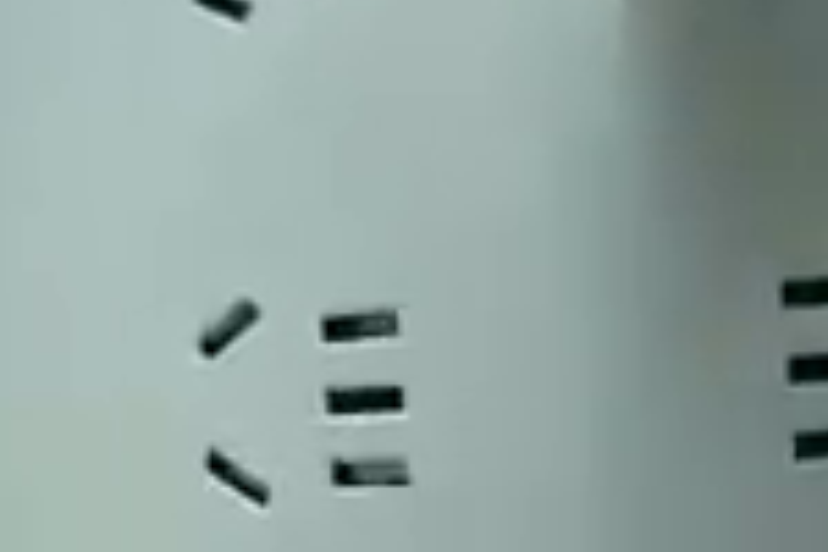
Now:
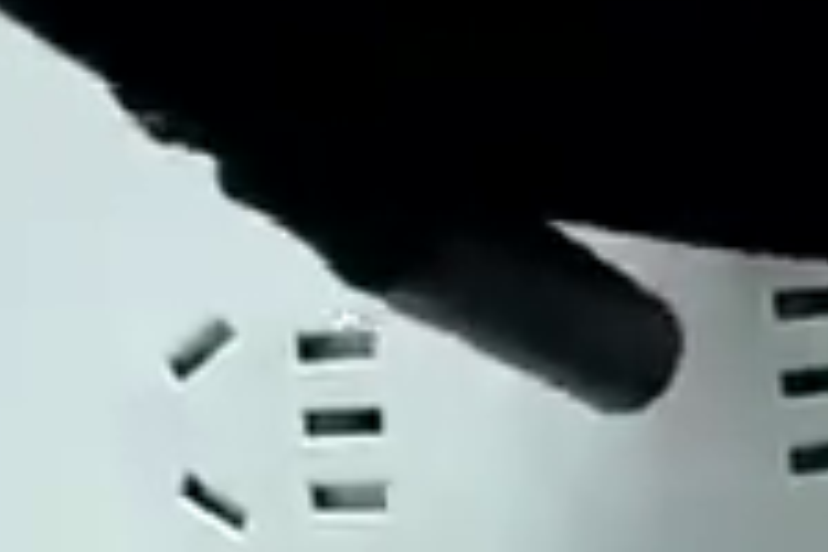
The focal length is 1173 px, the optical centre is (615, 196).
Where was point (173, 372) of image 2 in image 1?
[201, 352]
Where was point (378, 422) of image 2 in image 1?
[398, 399]
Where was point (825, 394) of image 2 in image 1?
out of view
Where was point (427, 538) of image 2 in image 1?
[442, 512]
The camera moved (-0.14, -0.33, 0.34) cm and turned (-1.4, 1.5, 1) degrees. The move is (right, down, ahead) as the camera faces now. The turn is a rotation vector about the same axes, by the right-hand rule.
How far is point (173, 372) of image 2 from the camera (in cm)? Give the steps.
Match in image 1: (201, 352)
Lens distortion: too large to triangulate
Depth by eye ~ 10.6 cm
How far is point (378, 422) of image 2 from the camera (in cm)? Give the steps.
Match in image 1: (398, 399)
Lens distortion: small
With the camera's turn undone = (398, 399) rotated by (1.4, -1.5, -1) degrees = (370, 375)
Parallax in y = 375 - 422 = -47 px
Pixels from centre = 375 - 196 = 179 px
Depth = (focal length * move down - pixels from centre * move ahead) / parallax = (1173 * (-0.33) - 179 * 0.34) / (-47) = (-387.09 - 60.86) / (-47) = -447.95 / (-47) = 9.5 cm
